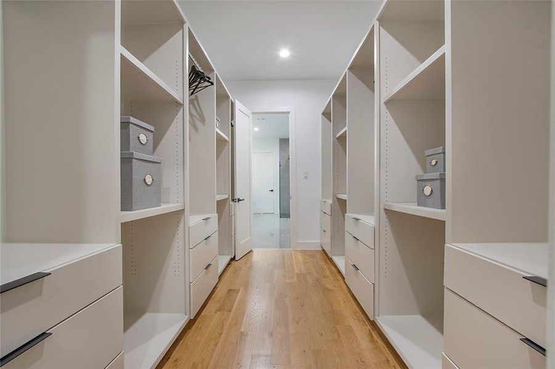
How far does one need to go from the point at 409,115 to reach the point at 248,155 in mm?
2221

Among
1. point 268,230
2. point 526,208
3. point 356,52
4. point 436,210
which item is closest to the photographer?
point 526,208

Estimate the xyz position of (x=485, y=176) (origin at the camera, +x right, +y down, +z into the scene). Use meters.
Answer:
(0.74, -0.03, 0.92)

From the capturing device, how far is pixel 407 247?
1.61m

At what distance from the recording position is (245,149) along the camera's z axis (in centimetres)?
338

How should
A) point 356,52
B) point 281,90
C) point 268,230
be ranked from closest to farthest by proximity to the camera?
point 356,52 → point 281,90 → point 268,230

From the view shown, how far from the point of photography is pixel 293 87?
153 inches

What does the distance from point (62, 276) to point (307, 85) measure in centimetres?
376

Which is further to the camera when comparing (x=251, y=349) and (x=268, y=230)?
(x=268, y=230)

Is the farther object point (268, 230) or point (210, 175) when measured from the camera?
point (268, 230)

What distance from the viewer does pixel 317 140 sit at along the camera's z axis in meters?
3.86

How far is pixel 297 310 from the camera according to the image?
1.87 m

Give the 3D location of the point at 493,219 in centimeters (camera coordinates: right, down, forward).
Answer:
(77, 13, 92)

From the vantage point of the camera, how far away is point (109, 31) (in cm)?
94

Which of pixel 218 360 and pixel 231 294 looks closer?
pixel 218 360

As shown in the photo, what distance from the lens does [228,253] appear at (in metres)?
3.10

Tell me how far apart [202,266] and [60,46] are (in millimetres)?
1469

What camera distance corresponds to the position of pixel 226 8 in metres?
2.38

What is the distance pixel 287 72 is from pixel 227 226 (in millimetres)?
2303

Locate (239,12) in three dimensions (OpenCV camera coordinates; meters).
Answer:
(-0.36, -1.63, 2.43)

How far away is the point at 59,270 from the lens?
71cm

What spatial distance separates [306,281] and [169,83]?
2.03 m

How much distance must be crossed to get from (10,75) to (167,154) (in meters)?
0.78
